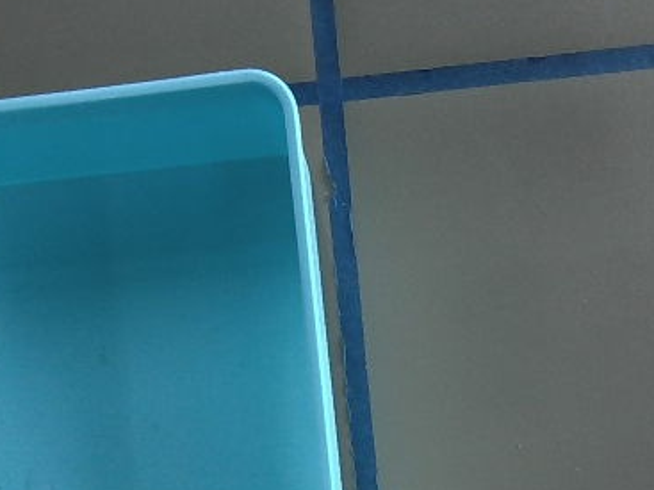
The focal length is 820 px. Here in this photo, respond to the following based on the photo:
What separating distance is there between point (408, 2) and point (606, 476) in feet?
0.729

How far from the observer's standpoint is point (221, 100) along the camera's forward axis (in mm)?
281

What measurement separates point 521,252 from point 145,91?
6.80 inches

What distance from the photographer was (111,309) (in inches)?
14.44

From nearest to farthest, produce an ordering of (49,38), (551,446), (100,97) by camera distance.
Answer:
(100,97) < (551,446) < (49,38)

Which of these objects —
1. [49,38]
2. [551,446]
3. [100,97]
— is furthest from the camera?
[49,38]

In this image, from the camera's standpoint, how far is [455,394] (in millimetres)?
353

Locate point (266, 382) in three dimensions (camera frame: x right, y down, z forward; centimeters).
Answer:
(-2.7, 6.0, 36.0)

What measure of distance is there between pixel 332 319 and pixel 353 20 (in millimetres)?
129

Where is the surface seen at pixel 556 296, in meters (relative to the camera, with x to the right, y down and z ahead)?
(0.099, 0.022, 0.350)

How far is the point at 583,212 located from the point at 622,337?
0.057 meters

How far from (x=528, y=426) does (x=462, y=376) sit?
0.118ft

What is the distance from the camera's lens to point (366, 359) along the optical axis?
1.173ft

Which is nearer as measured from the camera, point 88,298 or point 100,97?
point 100,97

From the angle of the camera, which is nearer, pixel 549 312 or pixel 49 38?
pixel 549 312

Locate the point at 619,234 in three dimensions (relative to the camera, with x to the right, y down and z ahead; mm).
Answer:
(125, -5, 349)

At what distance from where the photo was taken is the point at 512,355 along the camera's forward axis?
1.153 ft

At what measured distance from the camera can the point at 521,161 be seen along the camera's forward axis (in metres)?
0.354

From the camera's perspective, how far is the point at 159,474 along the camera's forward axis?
1.189 feet

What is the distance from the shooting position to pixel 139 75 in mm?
371

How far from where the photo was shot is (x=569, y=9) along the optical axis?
0.354 metres

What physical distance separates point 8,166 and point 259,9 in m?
0.123
